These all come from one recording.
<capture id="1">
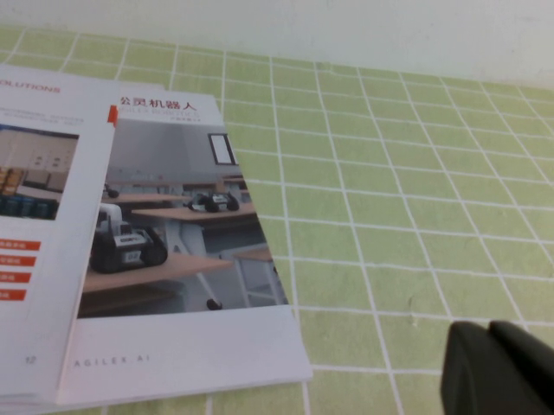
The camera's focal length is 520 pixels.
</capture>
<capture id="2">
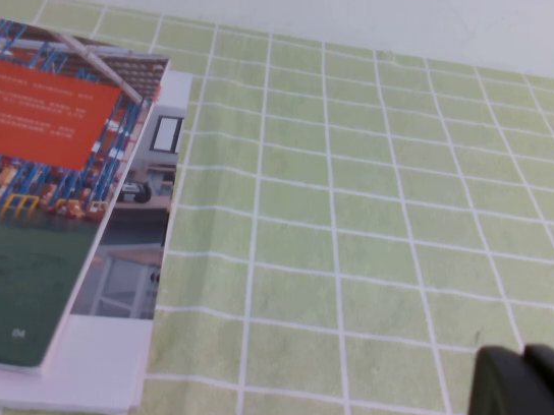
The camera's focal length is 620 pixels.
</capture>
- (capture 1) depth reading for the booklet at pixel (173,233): 359 millimetres
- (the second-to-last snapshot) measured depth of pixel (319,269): 354 millimetres
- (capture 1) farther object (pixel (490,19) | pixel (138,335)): pixel (490,19)
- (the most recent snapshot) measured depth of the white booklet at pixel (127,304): 300 millimetres
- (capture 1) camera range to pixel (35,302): 294 millimetres
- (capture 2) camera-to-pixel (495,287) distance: 377 millimetres
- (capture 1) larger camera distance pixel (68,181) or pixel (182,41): pixel (182,41)
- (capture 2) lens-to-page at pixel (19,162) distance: 359 millimetres
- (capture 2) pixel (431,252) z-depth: 390 millimetres
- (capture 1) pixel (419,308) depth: 347 millimetres
